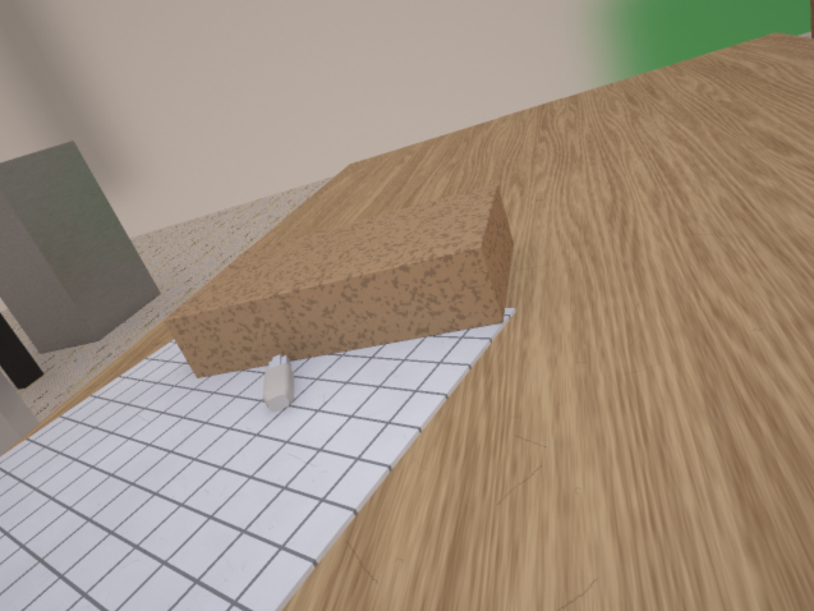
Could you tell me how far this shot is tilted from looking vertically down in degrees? 67
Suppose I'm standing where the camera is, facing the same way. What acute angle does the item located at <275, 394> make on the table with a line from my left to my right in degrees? 79
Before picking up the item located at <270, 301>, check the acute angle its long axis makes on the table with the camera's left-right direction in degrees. 13
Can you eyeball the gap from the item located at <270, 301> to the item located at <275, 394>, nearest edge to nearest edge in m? 0.007
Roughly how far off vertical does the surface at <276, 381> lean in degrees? 89
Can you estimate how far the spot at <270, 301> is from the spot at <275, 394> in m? 0.064
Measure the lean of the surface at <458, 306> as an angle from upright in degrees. 0
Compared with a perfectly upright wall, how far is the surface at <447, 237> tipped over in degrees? 90
